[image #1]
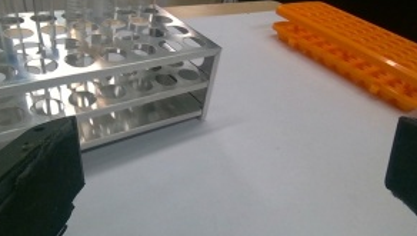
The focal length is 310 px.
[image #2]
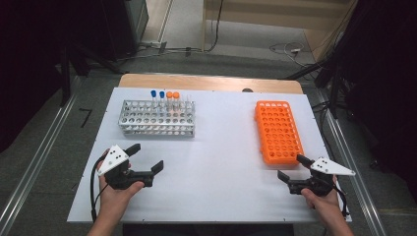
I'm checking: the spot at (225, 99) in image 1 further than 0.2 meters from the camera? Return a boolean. true
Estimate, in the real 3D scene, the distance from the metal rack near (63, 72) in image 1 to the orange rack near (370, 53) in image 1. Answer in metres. 0.357 meters
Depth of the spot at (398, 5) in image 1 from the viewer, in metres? 1.085 meters
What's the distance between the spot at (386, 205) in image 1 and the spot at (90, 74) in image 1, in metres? 0.246 meters
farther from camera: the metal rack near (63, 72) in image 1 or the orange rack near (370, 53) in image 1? the orange rack
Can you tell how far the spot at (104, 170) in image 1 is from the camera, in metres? 0.222 meters
